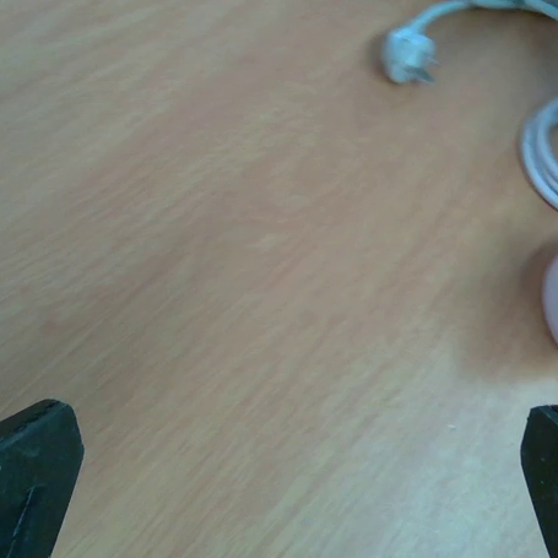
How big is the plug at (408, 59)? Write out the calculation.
Actual span ≈ 3.7 cm
Opposite edges: (408, 27), (408, 81)
Span in pixels = 81 − 27 = 54 px
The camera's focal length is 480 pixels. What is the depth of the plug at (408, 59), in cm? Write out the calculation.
Depth = focal length × actual span / span in pixels = 480 × 3.7 / 54 = 32.9 cm
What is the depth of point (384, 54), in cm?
34.2
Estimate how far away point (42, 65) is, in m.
0.30
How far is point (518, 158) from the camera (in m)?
0.35
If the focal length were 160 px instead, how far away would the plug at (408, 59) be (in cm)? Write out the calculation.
Depth = focal length × actual span / span in pixels = 160 × 3.7 / 54 = 11.0 cm
